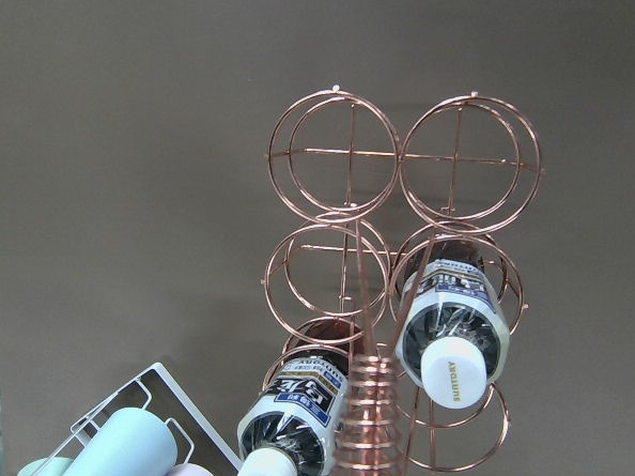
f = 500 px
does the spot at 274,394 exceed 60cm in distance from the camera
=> no
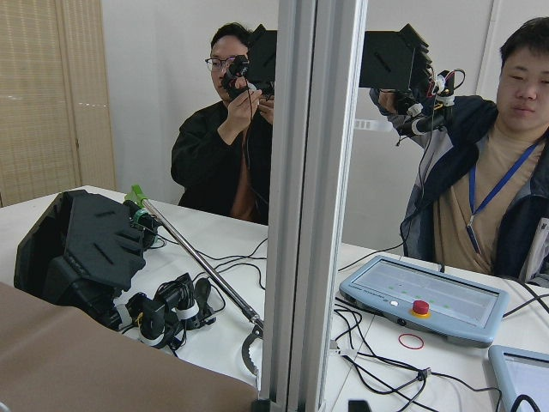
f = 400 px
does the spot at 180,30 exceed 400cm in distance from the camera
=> no
